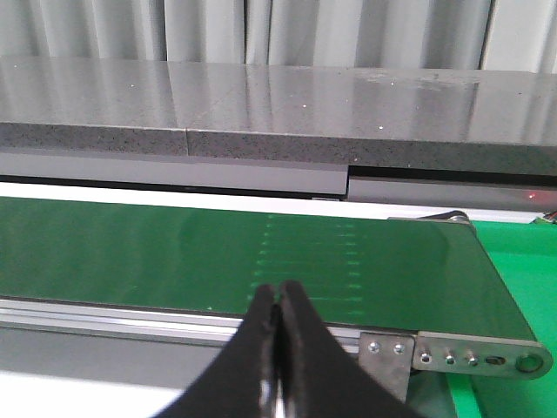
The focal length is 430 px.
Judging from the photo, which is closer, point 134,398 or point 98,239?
point 134,398

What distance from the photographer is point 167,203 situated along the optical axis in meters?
0.589

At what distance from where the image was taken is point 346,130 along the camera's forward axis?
1.916 ft

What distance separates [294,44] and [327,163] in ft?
2.092

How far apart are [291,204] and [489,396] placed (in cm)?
33.7

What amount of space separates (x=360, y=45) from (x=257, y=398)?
111.9cm

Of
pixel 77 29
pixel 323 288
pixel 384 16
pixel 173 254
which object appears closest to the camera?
pixel 323 288

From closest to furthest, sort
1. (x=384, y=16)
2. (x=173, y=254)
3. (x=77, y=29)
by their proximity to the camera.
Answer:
(x=173, y=254)
(x=384, y=16)
(x=77, y=29)

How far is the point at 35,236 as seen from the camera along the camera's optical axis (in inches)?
14.69

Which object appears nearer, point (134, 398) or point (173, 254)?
point (134, 398)

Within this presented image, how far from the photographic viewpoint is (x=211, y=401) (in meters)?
0.064

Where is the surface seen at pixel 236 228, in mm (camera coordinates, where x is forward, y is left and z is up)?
(388, 36, -27)

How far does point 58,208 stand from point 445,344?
1.182ft

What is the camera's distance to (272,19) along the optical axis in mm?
1059

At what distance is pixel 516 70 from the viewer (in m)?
1.062

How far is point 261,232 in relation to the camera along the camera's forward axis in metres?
0.382

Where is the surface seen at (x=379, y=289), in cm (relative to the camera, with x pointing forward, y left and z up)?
(31.1, -7.5, -6.6)

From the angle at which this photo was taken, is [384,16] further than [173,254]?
Yes

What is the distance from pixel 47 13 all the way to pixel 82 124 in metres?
0.751

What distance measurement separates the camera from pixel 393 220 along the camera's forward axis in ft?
1.321

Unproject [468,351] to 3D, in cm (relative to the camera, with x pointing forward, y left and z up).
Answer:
(26.7, -11.9, -9.4)

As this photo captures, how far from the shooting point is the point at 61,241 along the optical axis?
366 millimetres

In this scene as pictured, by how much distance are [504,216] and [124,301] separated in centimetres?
48.4
